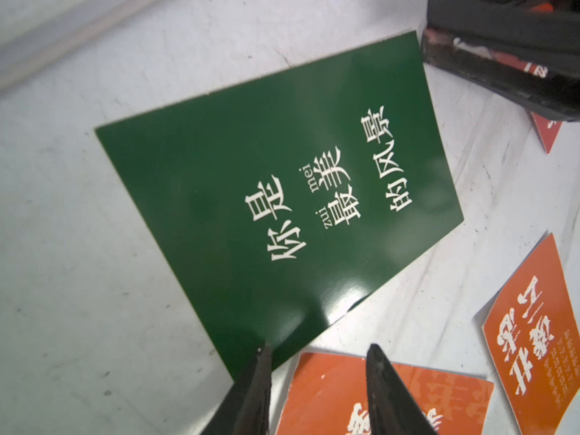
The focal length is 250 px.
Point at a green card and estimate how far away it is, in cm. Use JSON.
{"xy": [286, 178], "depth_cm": 10.0}
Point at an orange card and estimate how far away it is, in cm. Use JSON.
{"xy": [531, 334], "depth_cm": 18.4}
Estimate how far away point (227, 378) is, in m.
0.093
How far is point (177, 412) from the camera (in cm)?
8.6
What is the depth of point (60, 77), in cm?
7.0
